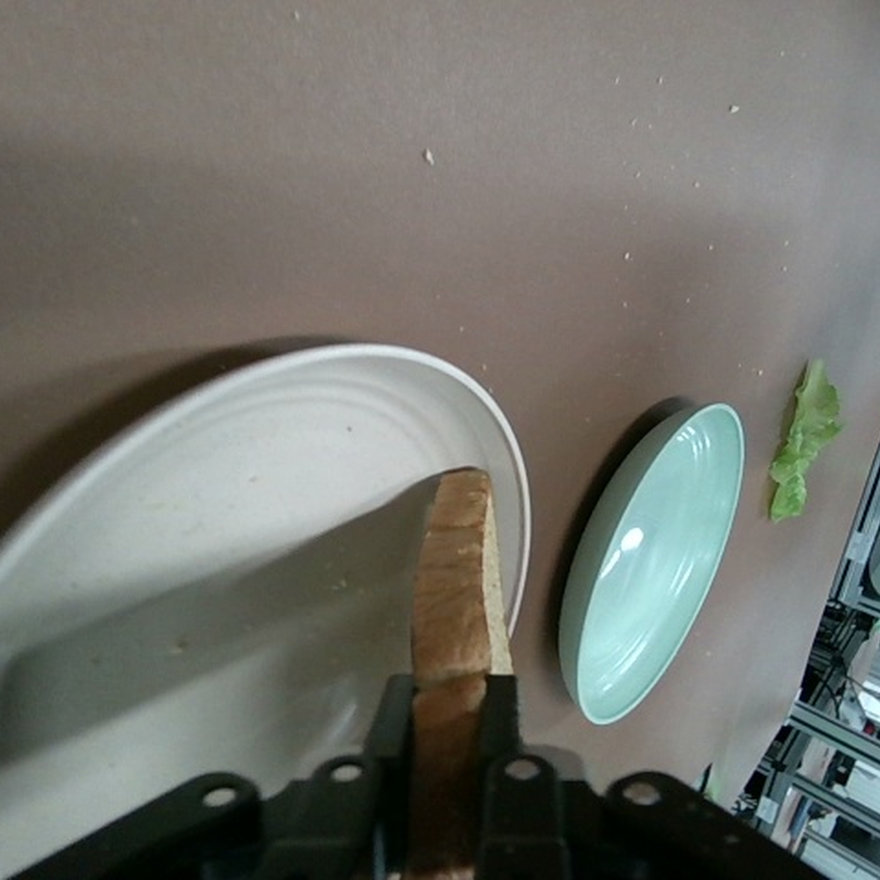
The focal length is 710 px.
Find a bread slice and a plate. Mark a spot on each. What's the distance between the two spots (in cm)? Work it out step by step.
Bread slice: pixel (459, 613), depth ≈ 16.4 cm
Plate: pixel (649, 549), depth ≈ 45.7 cm
Difference across the image ≈ 11.1 cm
Depth difference = 45.7 - 16.4 = 29.3 cm
Straight-line distance = √(difference across the image² + depth difference²) = √(11.1² + 29.3²) = 31.3 cm
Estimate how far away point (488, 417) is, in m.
0.24
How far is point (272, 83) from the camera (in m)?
0.17
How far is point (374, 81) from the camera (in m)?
0.19
